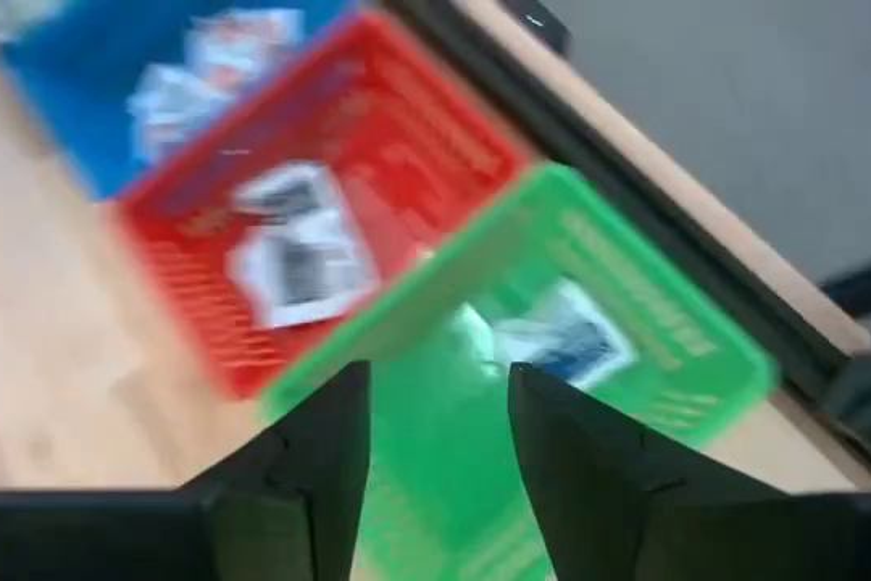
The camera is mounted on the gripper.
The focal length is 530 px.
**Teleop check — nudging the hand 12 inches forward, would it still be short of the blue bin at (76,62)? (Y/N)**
N

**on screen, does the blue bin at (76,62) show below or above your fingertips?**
above

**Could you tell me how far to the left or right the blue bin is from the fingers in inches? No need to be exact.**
7 left

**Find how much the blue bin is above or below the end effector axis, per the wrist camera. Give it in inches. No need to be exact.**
3 up

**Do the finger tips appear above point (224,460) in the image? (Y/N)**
Y

